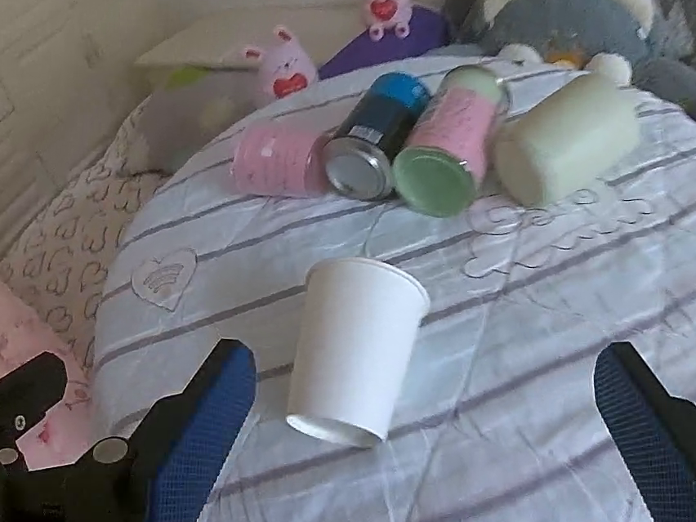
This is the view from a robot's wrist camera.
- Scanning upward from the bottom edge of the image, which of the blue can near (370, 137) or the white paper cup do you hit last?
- The blue can.
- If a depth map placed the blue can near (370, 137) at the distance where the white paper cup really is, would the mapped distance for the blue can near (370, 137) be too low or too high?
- Too low.
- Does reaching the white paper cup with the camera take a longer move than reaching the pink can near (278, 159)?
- No.
